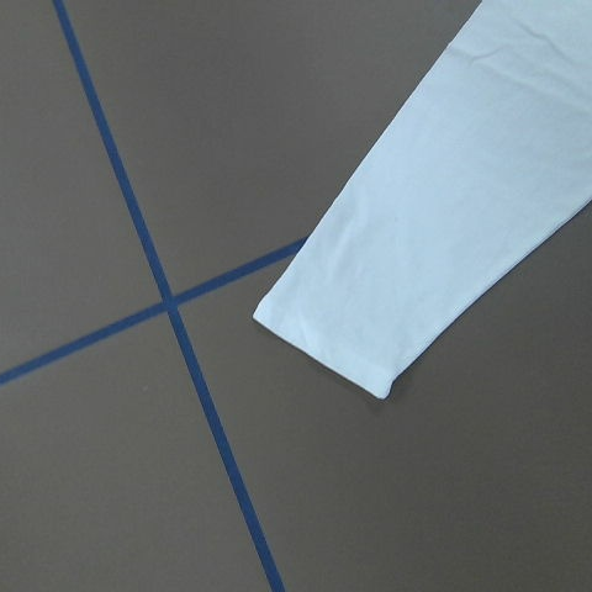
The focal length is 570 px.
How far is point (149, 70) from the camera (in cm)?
55.1
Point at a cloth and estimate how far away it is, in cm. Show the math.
Location: (529, 114)
Edge pixels: (395, 116), (550, 235)
Size in pixels = sqrt((550 - 395)^2 + (235 - 116)^2) = 195 px
Real size: about 16.5 cm
Distance = focal length * real size / size in pixels = 570 * 16.5 / 195 = 48.2 cm
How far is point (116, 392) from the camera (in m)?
0.497
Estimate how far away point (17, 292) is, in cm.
52.7
